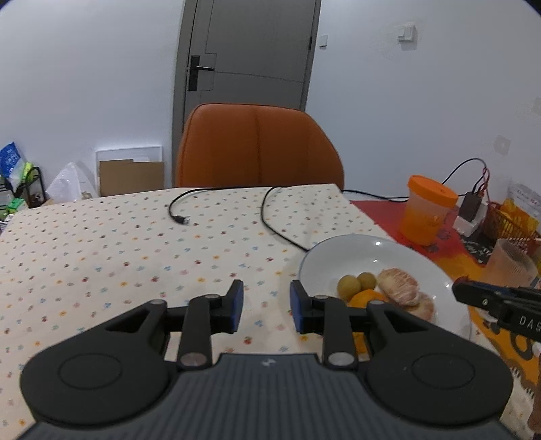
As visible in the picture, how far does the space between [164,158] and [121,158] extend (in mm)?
282

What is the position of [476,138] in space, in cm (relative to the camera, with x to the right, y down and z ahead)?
(67.0, -28.2, 56.4)

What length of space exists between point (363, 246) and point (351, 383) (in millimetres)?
273

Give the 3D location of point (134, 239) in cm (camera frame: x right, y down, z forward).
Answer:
(-17.5, 1.8, 29.7)

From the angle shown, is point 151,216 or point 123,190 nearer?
point 151,216

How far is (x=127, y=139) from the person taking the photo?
1.300 m

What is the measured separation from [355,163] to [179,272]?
3.720 feet

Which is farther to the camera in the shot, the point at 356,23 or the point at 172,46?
the point at 172,46

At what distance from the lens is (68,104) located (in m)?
1.021

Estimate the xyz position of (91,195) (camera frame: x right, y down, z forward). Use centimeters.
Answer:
(-102.8, -18.0, 119.3)

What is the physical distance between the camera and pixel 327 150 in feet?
2.149

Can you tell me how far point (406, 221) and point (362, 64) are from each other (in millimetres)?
1009

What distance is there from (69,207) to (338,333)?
0.462m

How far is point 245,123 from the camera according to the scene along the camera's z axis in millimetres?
579

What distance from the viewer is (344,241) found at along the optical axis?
0.975 ft

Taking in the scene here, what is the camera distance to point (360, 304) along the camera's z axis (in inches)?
8.16

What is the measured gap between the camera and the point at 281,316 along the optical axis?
22.9 centimetres

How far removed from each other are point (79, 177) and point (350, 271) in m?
1.522

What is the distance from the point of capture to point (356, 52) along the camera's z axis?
1011 millimetres

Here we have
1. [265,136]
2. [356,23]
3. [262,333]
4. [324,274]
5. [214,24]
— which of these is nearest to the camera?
[262,333]

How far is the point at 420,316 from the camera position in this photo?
0.212 metres

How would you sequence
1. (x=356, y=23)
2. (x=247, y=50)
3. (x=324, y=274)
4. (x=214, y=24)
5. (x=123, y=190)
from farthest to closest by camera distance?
(x=123, y=190)
(x=247, y=50)
(x=214, y=24)
(x=356, y=23)
(x=324, y=274)

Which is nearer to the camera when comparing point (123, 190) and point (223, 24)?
point (223, 24)
